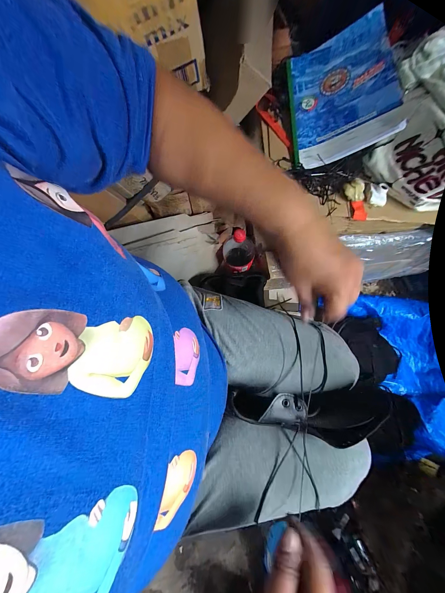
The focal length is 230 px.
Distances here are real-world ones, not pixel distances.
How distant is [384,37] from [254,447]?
0.670 metres

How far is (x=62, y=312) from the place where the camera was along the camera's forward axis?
12.4cm

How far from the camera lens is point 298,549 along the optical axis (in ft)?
0.712

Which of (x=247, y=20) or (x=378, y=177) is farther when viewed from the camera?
(x=378, y=177)

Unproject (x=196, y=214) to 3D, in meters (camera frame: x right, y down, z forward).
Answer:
(-0.071, -0.219, 0.603)

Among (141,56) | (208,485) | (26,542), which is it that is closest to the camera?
(26,542)

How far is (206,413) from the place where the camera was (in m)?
0.254

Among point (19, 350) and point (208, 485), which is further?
point (208, 485)

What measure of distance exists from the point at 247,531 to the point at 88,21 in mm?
958

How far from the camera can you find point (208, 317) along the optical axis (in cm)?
33.6

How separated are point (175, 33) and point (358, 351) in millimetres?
921

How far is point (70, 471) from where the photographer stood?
11.4 centimetres

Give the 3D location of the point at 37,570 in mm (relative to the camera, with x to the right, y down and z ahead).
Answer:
(-80, 117, 97)

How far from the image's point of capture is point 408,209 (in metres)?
0.410

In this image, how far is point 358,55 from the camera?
0.397 meters

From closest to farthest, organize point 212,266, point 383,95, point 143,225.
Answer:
point 383,95 → point 143,225 → point 212,266

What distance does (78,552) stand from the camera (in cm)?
10.6

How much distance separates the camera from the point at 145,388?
0.153 meters

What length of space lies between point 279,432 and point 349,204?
39.6 cm

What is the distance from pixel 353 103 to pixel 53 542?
1.986 feet

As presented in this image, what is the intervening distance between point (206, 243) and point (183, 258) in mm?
77

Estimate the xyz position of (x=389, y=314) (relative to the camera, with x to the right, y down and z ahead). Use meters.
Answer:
(0.541, 0.059, 0.747)

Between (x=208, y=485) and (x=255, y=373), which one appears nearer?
(x=208, y=485)
